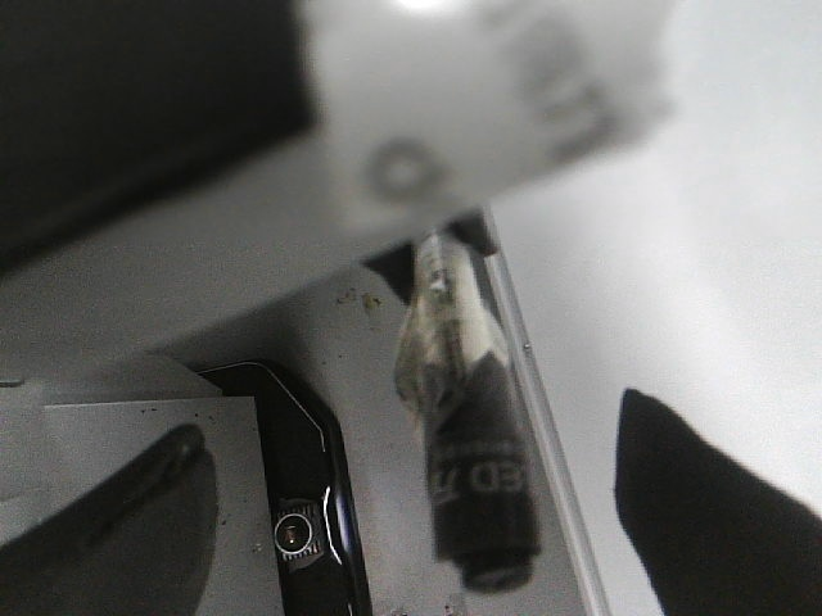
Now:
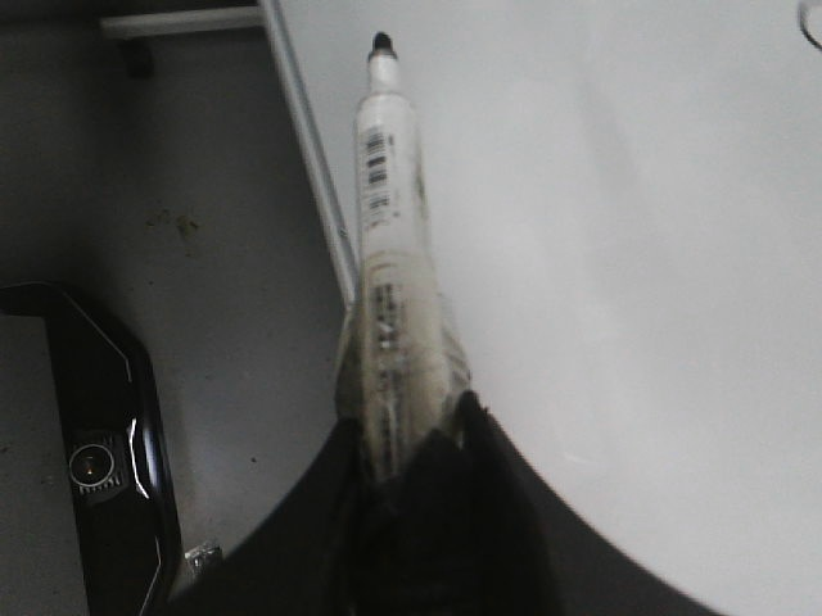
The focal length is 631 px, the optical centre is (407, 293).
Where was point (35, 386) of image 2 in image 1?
[248, 460]
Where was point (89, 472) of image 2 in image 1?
[291, 541]
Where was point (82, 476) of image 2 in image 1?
[286, 544]
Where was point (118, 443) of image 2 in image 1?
[315, 512]
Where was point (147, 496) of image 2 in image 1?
[340, 562]
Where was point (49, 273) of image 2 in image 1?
[256, 350]
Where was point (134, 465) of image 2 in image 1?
[328, 532]
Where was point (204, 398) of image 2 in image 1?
[389, 467]
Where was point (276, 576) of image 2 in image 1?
on the gripper
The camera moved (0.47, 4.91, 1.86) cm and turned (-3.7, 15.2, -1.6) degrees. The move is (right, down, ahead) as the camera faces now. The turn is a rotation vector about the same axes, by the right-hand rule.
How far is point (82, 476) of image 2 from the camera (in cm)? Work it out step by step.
Same point in image 1: (286, 544)
Lens distortion: small
With the camera's turn undone = (286, 544) rotated by (3.7, -15.2, 1.6) degrees = (97, 512)
Parallax in y = 512 - 476 = 36 px
Pixels from centre = 512 - 293 = 219 px
Depth = (focal length * move down - pixels from centre * move ahead) / parallax = (631 * 4.91 - 219 * 1.86) / 36 = (3098.21 - 407.34) / 36 = 2690.87 / 36 = 74.7 cm
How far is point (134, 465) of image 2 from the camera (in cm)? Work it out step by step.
Same point in image 1: (328, 532)
Lens distortion: small
With the camera's turn undone = (328, 532) rotated by (3.7, -15.2, 1.6) degrees = (145, 497)
Parallax in y = 497 - 465 = 32 px
Pixels from centre = 497 - 293 = 204 px
Depth = (focal length * move down - pixels from centre * move ahead) / parallax = (631 * 4.91 - 204 * 1.86) / 32 = (3098.21 - 379.44) / 32 = 2718.77 / 32 = 85.0 cm
